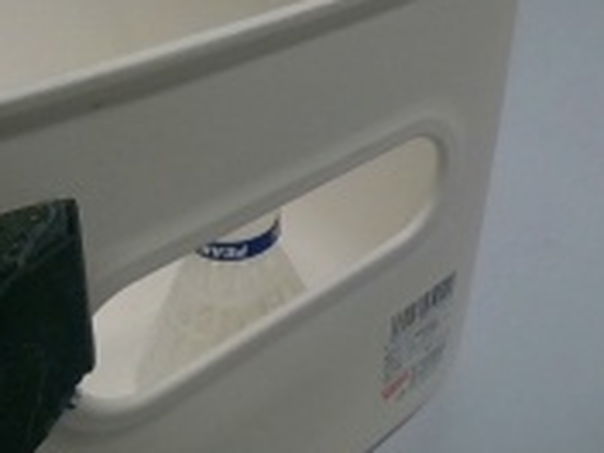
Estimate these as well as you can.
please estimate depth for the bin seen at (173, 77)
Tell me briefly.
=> 10.1 centimeters or so.
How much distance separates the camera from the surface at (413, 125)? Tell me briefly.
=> Approximately 14.5 centimeters.
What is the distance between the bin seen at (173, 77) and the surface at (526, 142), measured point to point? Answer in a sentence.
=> That's roughly 29.6 centimeters.
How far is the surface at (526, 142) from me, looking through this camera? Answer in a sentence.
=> The surface at (526, 142) sits about 36.6 centimeters away.
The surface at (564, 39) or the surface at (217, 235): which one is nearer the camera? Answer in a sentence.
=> It looks like the surface at (217, 235) is nearer.
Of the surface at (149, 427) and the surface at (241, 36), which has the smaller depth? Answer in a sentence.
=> Pretty sure it's the surface at (241, 36).
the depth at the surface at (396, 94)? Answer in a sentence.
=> The depth is 13.6 centimeters.
